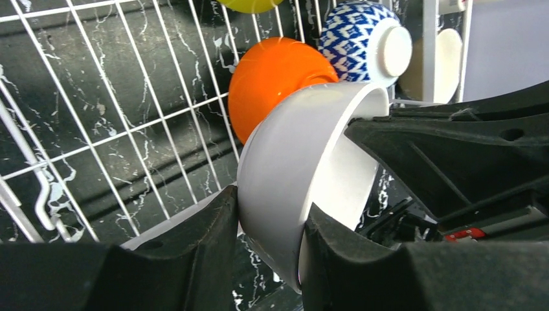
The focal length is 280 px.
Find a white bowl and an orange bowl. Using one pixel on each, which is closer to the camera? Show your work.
White bowl: at (303, 166), depth ≈ 10.2 cm
Orange bowl: at (283, 66), depth ≈ 22.7 cm
Compare the depths: 10.2 < 22.7
Answer: white bowl
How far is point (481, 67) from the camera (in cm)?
60.8
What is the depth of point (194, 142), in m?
0.287
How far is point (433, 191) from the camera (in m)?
0.170
